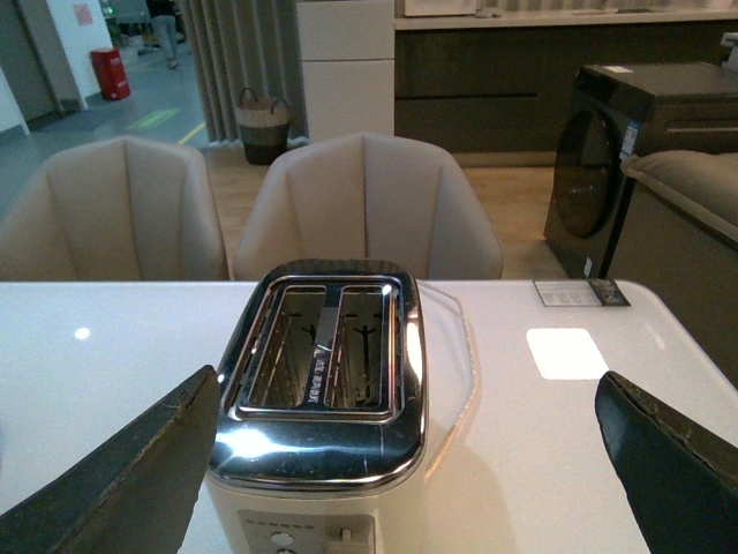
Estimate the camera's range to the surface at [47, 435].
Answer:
0.512 m.
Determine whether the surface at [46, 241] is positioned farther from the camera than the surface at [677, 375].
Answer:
Yes.
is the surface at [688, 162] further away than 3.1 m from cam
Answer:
No.
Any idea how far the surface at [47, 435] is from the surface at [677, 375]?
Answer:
0.763 m.
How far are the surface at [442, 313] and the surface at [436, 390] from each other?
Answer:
0.158 m.
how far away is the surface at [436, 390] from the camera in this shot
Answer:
0.558 m.
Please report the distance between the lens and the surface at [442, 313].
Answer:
0.688 m.
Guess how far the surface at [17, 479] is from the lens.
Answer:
0.465 m.
